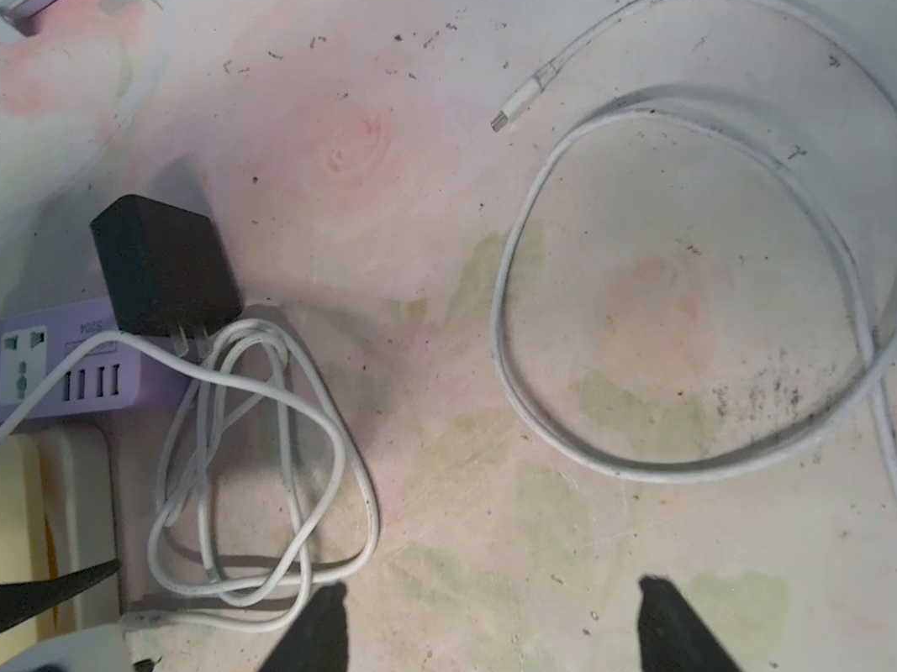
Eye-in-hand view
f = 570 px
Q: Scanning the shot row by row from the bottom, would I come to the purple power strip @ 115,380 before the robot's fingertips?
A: no
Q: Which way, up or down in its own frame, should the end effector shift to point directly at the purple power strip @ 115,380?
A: down
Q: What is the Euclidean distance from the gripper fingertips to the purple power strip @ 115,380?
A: 9.3 inches
